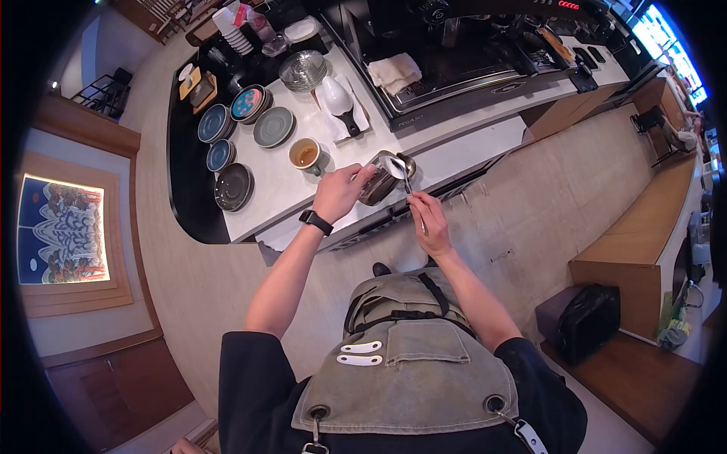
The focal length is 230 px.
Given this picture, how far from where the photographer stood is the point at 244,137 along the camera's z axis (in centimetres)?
63.2

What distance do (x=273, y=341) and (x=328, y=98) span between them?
595 millimetres

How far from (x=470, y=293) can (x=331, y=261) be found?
117.2 cm

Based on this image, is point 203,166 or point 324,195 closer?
point 324,195

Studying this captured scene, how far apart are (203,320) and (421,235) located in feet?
7.068

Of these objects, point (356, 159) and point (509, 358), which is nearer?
point (509, 358)

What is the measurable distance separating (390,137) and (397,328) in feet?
1.531

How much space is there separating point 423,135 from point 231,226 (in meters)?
0.633

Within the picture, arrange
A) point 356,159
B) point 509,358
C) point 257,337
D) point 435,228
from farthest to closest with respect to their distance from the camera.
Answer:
point 356,159 → point 435,228 → point 257,337 → point 509,358

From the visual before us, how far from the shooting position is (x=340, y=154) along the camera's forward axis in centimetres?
60.2

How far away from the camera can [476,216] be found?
1.396 m

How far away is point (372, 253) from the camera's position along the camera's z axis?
1458 millimetres

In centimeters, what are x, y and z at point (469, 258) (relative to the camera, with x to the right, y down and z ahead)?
(61.4, 18.6, 138.7)

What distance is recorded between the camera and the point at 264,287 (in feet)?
1.126

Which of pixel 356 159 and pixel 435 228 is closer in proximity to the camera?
pixel 435 228

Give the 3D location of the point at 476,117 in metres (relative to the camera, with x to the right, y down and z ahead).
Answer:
(0.300, -0.324, 0.573)

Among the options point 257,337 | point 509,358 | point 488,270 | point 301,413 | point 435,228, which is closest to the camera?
point 301,413

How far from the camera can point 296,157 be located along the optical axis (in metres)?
0.590

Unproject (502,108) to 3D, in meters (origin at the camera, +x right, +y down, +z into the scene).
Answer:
(0.395, -0.368, 0.563)

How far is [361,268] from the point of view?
4.763 feet

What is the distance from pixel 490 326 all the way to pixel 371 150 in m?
0.507

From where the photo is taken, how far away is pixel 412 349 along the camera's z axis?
11.52 inches

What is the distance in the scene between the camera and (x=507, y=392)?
17.7 cm
